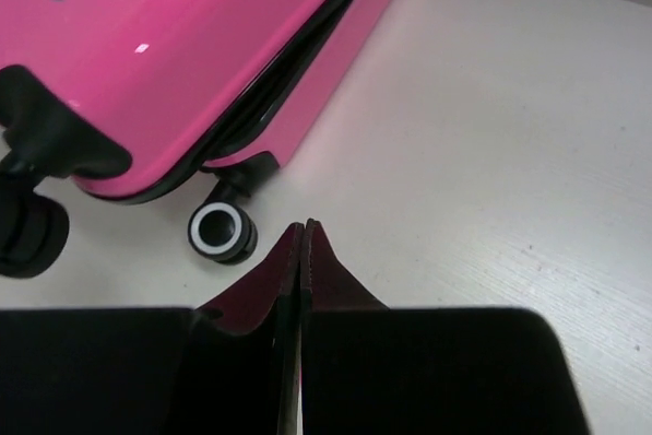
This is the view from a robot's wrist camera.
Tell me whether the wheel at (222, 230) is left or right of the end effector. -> Left
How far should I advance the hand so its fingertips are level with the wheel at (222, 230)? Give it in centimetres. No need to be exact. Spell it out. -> Thirteen centimetres
